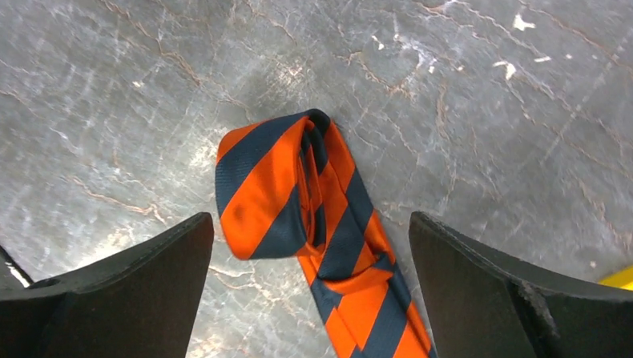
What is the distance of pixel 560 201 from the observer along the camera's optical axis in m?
0.20

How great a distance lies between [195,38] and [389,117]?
12.5 cm

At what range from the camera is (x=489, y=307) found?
0.269ft

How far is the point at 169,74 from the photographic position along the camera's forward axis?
0.21m

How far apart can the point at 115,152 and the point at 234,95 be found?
89 mm

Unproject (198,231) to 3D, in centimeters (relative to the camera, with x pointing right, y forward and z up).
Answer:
(-4.4, 12.8, -2.0)

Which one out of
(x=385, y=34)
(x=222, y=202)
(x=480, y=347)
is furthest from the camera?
(x=385, y=34)

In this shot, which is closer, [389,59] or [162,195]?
[389,59]

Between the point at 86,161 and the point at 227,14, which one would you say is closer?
the point at 227,14

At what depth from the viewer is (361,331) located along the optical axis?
0.21 m

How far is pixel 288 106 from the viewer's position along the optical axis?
0.680 feet

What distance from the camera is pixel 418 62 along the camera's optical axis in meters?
0.20

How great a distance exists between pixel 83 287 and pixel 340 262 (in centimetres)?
15.1

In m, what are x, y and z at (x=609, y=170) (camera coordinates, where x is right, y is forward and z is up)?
(0.162, 0.192, 0.005)

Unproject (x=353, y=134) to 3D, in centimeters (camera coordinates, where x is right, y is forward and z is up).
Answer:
(2.2, 20.5, 2.6)

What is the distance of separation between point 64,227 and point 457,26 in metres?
0.28

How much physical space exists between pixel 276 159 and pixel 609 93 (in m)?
0.18

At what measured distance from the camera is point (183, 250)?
115 mm

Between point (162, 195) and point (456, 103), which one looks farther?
point (162, 195)

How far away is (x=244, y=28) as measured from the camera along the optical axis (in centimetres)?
20.4

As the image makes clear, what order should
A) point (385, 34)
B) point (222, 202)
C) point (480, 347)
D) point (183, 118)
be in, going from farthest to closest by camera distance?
point (183, 118) → point (385, 34) → point (222, 202) → point (480, 347)

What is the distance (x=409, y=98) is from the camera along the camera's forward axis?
0.651 ft

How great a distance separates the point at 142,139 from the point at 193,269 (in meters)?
0.13
